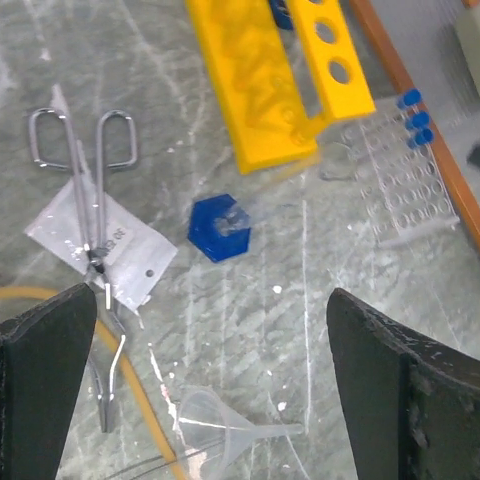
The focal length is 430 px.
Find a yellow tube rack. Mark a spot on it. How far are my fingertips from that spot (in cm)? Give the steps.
Where the fingertips would meet: at (210, 293), depth: about 14.9 cm
Yellow tube rack: at (271, 127), depth: about 37.4 cm
Ahead = object depth - fingertip depth = 37.4 - 14.9 = 22.5 cm
Right of the fingertips: about 4.4 cm
Down from the fingertips: about -11.7 cm
Distance = sqrt(ahead^2 + right^2 + down^2) = sqrt(22.5^2 + 4.4^2 + (-11.7)^2) = 25.7 cm
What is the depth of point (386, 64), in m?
0.429
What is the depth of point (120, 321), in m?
0.314
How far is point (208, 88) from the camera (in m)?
0.374
